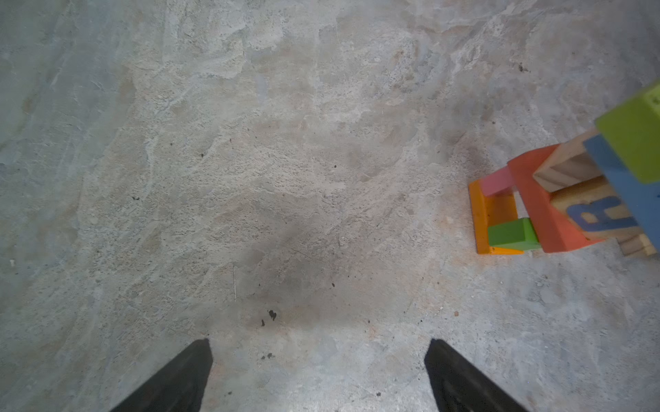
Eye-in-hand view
point (x=436, y=91)–the tower @ (x=557, y=199) distance (centimetres) ... 14
farther from viewpoint point (x=510, y=312) vs the tower @ (x=557, y=199) ... point (x=510, y=312)
point (x=426, y=397) depth value (centimetres) ... 17
point (x=111, y=277) depth estimate (centimetres) ... 17
